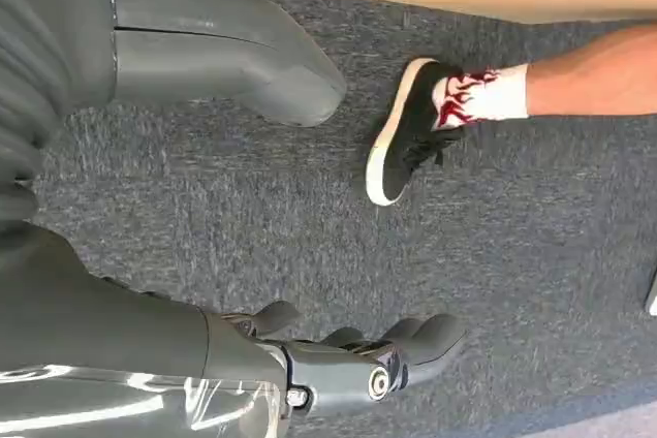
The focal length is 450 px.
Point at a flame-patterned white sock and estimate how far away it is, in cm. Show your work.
Location: (482, 95)
Opposite edges: (434, 104), (526, 91)
Apparent size = √((526 - 434)² + (104 - 91)²) = 93 px
True size ≈ 14.9 cm
Distance from the camera = focal length · true size / apparent size = 450 · 14.9 / 93 = 72.1 cm
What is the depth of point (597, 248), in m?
1.180
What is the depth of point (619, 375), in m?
1.397
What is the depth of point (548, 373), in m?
1.261
